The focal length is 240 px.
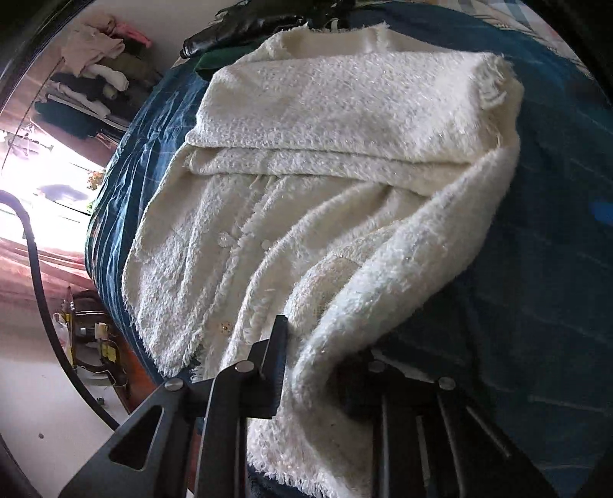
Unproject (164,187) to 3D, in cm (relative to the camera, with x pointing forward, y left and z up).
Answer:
(29.6, 21.1, 10.5)

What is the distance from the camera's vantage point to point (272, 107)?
0.730 feet

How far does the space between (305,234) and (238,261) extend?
7.3 cm

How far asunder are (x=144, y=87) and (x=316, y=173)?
7.001ft

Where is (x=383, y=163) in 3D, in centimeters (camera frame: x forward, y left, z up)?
(16.7, -6.1, 7.3)

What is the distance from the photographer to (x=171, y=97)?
496mm

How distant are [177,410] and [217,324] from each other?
6.24 inches

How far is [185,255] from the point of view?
0.244 metres

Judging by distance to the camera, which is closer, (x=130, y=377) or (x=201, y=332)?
(x=201, y=332)

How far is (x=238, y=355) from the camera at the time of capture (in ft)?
0.585

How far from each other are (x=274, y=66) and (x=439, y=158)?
23.9 cm

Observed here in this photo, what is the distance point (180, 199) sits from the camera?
288 mm

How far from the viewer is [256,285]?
7.36 inches

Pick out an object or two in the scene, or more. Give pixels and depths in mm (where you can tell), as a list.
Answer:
- blue striped bedspread (555, 268)
- bright window (41, 191)
- cream fuzzy knit jacket (306, 214): 190 mm

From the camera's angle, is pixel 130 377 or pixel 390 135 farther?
pixel 130 377

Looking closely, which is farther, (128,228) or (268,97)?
(128,228)

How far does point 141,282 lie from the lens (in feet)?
0.922

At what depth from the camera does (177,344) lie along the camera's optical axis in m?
0.215
